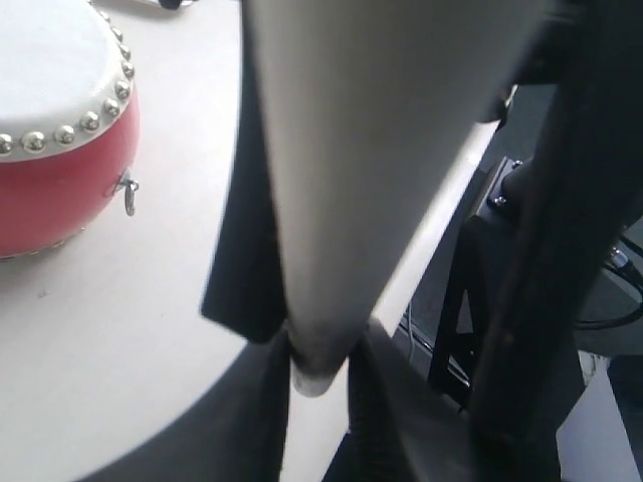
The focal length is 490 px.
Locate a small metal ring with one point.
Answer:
(127,194)

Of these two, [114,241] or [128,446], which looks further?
[114,241]

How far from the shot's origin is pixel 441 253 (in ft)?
1.380

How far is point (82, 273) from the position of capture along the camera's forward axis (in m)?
0.277

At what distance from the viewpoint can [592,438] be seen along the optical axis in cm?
27.2

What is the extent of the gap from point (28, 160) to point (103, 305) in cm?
10.2

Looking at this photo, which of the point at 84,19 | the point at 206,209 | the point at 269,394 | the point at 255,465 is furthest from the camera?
the point at 206,209

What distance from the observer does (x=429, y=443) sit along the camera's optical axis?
0.068m

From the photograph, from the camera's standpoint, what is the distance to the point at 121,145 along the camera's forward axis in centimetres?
24.2

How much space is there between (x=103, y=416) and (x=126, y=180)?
119 mm

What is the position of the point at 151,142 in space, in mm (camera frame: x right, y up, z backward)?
(-117, 53, -344)

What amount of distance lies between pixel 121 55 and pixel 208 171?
0.123 metres

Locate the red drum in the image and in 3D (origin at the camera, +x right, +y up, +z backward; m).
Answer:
[55,171], at (-0.112, 0.020, -0.212)

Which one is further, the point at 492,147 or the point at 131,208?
the point at 492,147

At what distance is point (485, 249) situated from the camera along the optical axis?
0.422m

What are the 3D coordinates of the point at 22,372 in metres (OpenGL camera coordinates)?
(-0.143, -0.074, -0.241)

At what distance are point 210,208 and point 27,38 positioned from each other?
0.150 meters

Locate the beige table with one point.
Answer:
[122, 363]

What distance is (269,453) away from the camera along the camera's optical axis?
8.1 centimetres

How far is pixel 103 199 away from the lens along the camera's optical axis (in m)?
0.253
